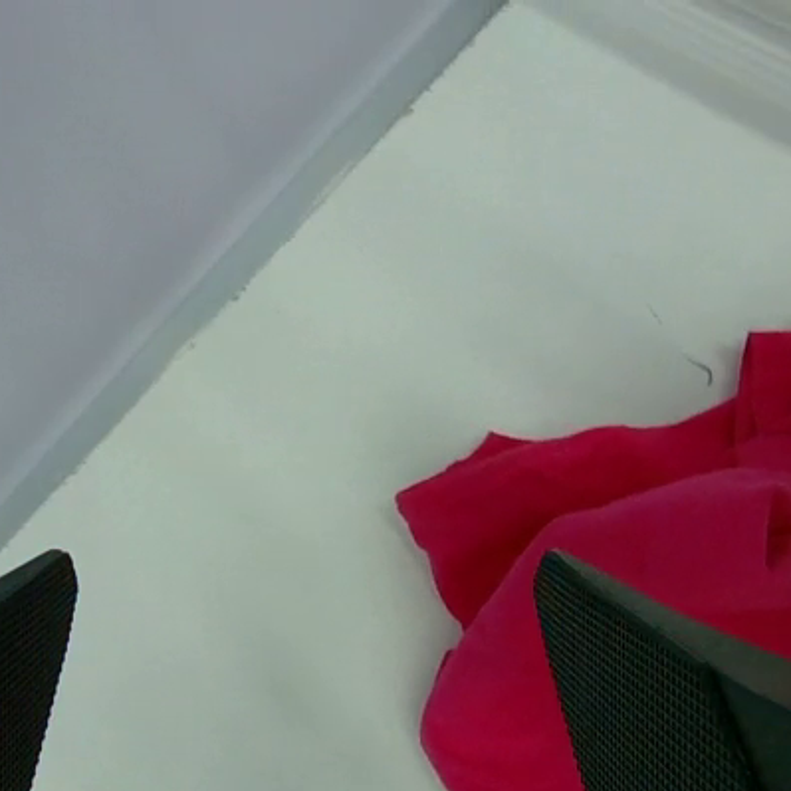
In the gripper's forward direction, the gap from the tips to the crimson cloth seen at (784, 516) measures 0.043 m.
To line the gripper up with the crimson cloth, it needs to move 0.128 m right.
